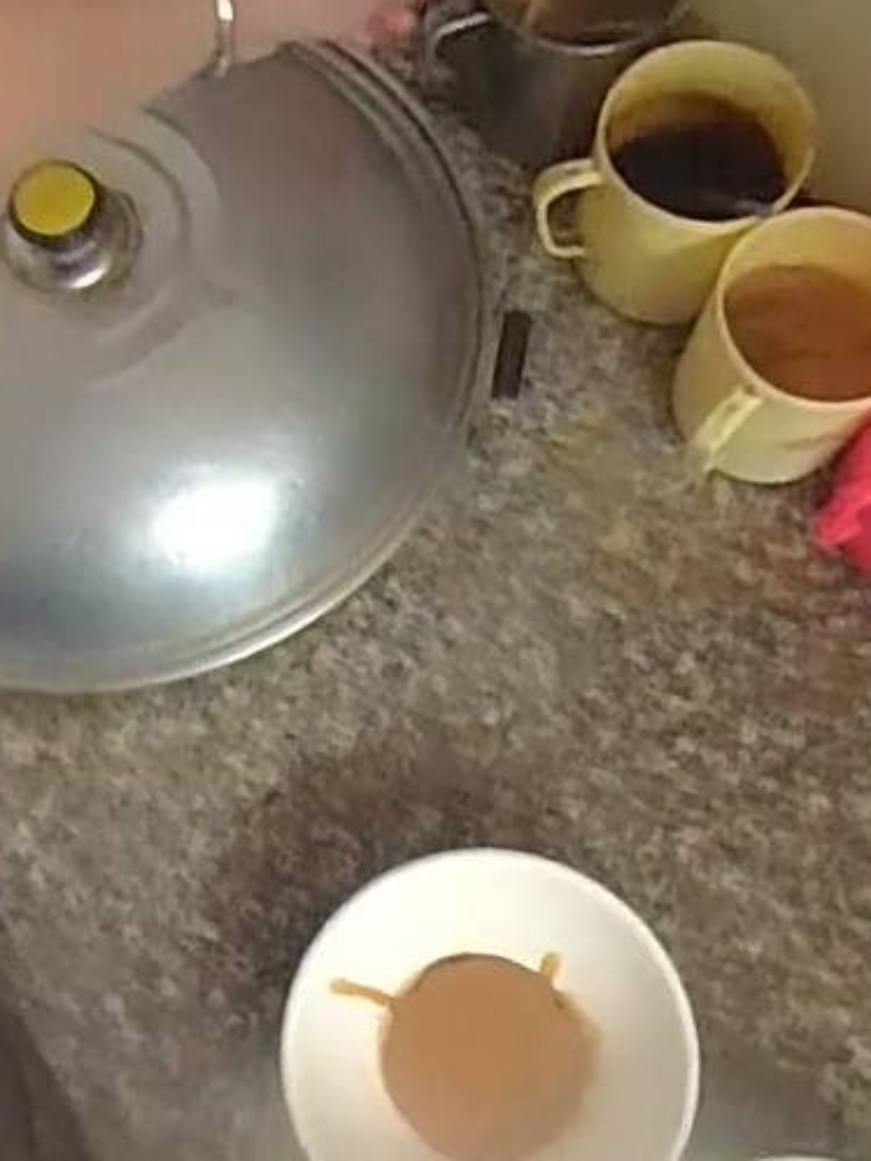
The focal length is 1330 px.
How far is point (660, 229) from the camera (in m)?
0.633
